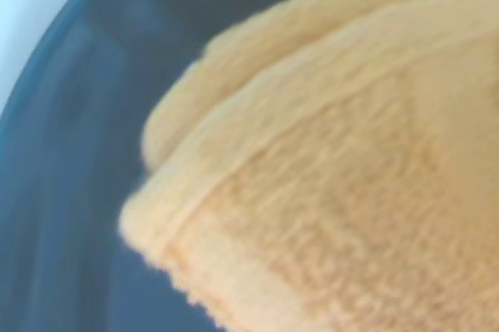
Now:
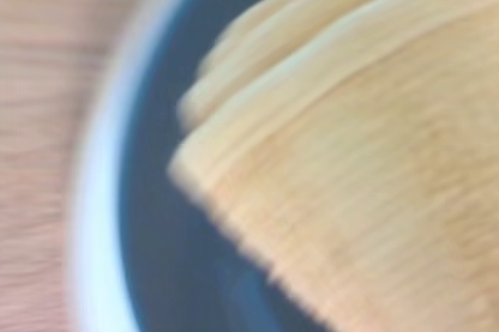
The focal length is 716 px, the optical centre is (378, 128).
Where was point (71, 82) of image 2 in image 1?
out of view
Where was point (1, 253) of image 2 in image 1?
out of view
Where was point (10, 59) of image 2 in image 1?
out of view
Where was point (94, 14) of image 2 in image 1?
out of view
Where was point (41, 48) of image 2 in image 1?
out of view
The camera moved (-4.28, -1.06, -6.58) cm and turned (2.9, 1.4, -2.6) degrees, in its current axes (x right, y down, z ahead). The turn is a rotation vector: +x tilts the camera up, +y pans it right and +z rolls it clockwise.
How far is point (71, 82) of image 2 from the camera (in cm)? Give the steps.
Same point in image 1: out of view, so can't triangulate
Depth ≈ 23.7 cm
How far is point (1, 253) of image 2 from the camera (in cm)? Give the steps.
Same point in image 1: out of view, so can't triangulate
Depth ≈ 23.8 cm
